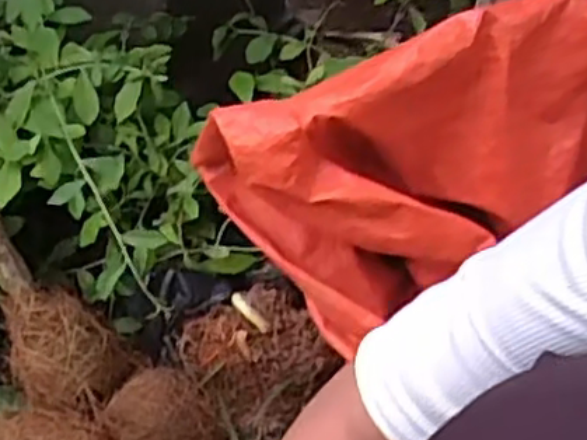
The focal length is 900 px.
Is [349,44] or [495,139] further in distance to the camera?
[349,44]

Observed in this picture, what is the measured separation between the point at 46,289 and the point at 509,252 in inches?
19.20

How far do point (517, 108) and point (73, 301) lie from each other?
400mm

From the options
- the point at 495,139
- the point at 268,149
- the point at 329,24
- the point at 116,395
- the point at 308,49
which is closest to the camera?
the point at 268,149

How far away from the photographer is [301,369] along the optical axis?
2.642 ft

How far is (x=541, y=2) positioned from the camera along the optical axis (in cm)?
63.7

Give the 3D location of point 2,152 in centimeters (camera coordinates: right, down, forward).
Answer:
(-24.9, -5.8, 75.0)

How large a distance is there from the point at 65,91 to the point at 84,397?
0.26 meters

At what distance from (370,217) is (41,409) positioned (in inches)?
12.62

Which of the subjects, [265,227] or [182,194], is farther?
[182,194]

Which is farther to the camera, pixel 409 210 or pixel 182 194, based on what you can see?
pixel 182 194

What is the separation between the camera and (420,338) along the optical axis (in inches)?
16.68

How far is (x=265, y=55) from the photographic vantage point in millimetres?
887

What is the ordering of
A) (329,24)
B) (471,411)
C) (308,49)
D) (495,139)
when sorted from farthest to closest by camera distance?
1. (329,24)
2. (308,49)
3. (495,139)
4. (471,411)

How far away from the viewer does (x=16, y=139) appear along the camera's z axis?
2.426ft

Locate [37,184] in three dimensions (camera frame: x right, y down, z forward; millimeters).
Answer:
(-222, -31, 763)

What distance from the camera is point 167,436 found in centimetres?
72.2

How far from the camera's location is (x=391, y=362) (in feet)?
1.41

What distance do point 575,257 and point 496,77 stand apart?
32.9 centimetres

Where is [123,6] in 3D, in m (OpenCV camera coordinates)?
(-0.175, -0.222, 0.920)

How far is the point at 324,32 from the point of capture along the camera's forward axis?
47.72 inches

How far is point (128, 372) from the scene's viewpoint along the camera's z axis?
775 millimetres

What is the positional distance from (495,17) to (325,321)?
24.4cm
